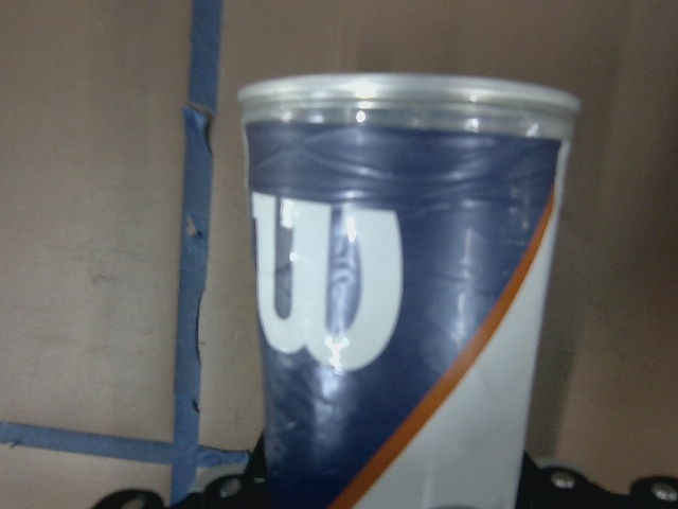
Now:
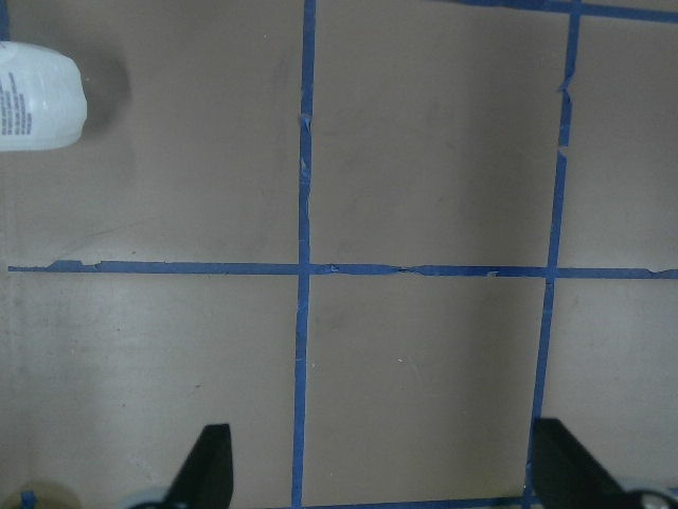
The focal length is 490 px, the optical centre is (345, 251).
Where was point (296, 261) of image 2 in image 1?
[166, 436]
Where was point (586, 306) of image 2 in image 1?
out of view
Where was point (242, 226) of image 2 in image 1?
[46, 350]
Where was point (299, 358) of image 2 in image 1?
out of view
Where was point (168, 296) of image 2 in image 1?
out of view
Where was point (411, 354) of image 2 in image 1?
out of view
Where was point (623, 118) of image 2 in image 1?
out of view
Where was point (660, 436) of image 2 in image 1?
out of view
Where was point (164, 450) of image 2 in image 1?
out of view
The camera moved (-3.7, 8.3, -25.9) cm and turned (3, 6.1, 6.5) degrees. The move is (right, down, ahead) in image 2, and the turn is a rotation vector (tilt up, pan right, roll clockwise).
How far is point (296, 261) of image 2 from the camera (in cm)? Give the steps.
In image 1: (166, 436)
Lens distortion: small
Without the rotation = (166, 436) rotated by (-3, -6.1, -6.5) degrees = (125, 499)
Disparity in y = 499 - 261 = 238 px
Pixels from centre = 499 - 251 = 248 px
Depth = (focal length * move down - pixels from centre * move ahead) / disparity = (490 * 8.3 - 248 * (-25.9)) / 238 = (4067 - (-6423.2)) / 238 = 10490.2 / 238 = 44.1 cm
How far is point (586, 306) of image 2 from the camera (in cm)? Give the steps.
In image 1: out of view, so can't triangulate
Estimated depth: about 48.1 cm
